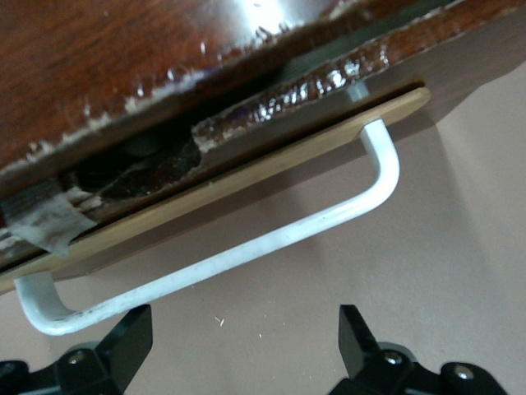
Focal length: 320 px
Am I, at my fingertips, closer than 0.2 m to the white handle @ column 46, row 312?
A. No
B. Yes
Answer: B
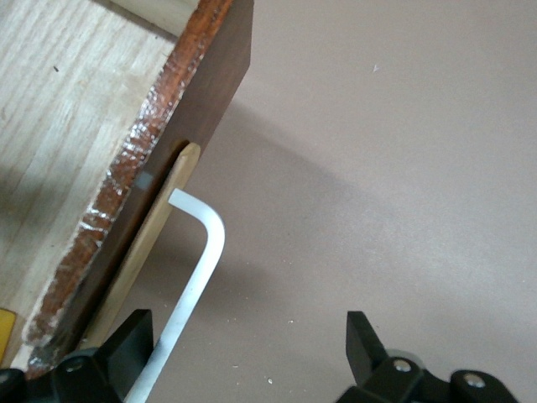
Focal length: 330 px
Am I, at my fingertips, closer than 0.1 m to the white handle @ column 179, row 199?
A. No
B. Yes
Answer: B
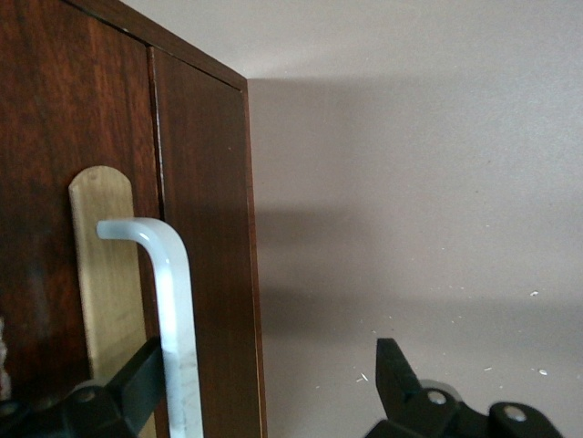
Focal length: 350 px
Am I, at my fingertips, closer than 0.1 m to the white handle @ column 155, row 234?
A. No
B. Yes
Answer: B
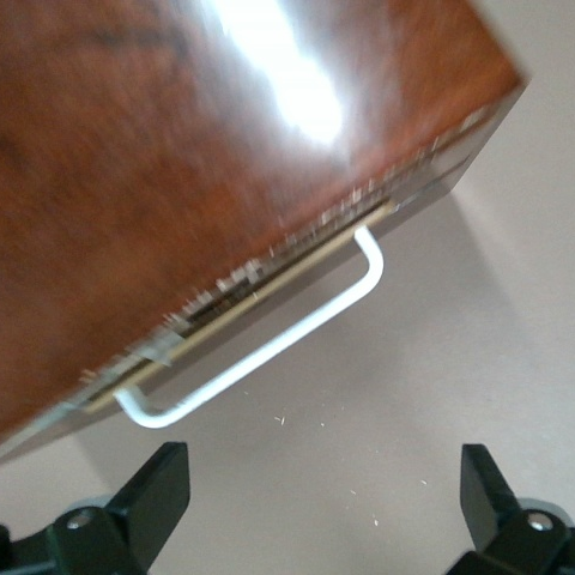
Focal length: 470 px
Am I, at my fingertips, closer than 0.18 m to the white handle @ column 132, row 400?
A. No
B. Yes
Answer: B
